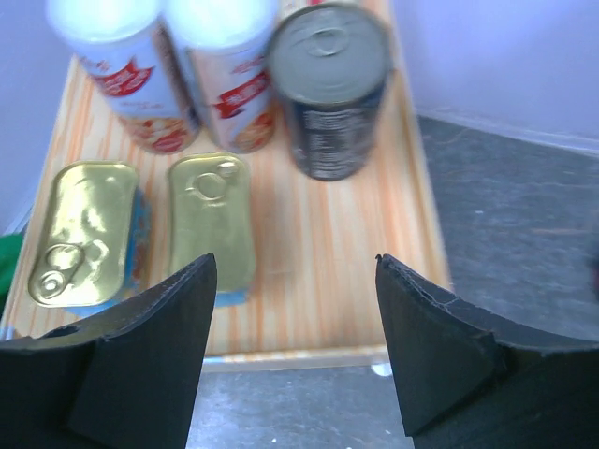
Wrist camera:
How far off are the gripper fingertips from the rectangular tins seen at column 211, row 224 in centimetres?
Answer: 10.3 centimetres
